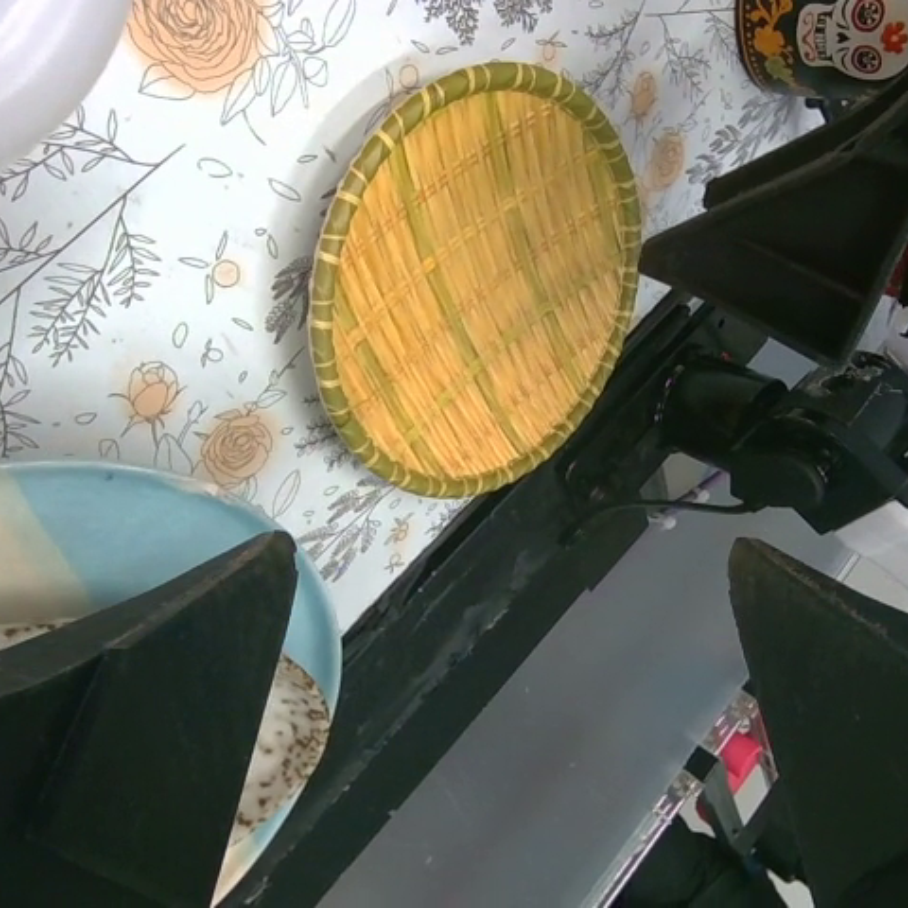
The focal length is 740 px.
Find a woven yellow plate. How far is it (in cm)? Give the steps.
Pixel: (475, 275)
Opposite edges: (454, 496), (494, 62)
Apparent size = sqrt((494 - 454)^2 + (496 - 62)^2) = 436 px
Physical size ≈ 17.2 cm
Distance = focal length * physical size / apparent size = 740 * 17.2 / 436 = 29.2 cm
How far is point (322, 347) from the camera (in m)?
0.257
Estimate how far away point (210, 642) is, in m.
0.110
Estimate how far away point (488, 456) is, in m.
0.345
